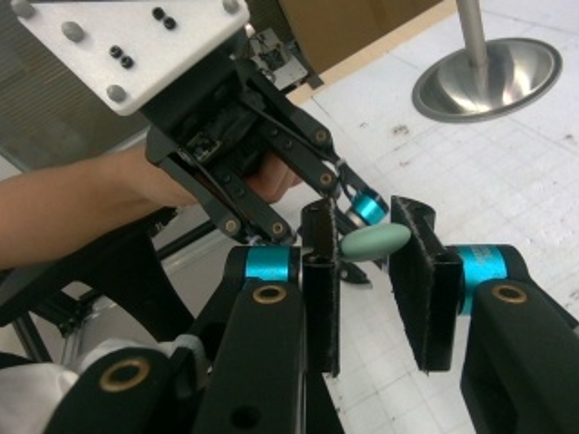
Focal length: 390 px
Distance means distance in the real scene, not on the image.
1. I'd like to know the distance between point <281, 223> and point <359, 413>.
approximately 136 mm
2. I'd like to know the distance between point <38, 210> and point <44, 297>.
approximately 150 mm
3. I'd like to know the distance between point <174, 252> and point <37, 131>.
approximately 1451 mm
